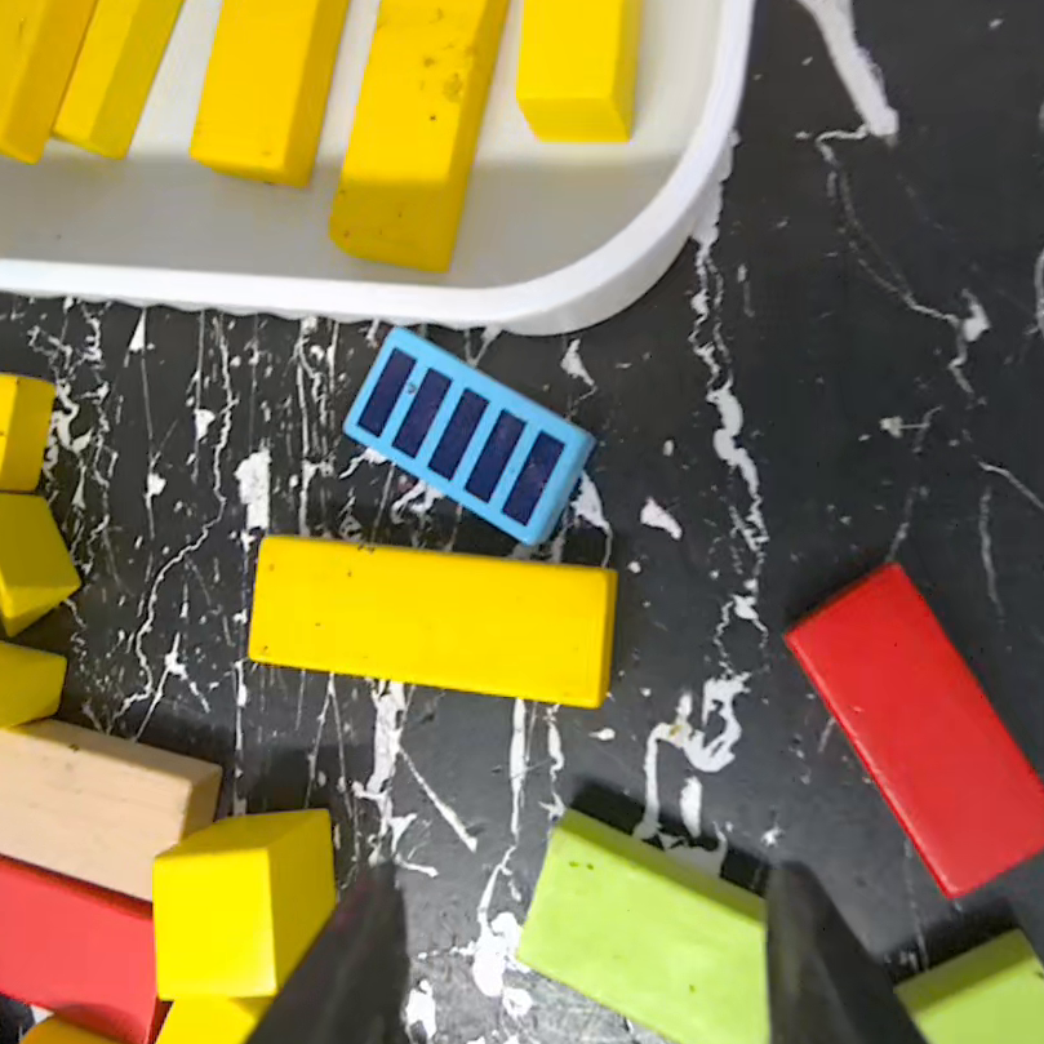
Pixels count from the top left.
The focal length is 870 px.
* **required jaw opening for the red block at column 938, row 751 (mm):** 29
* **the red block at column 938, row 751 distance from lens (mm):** 185
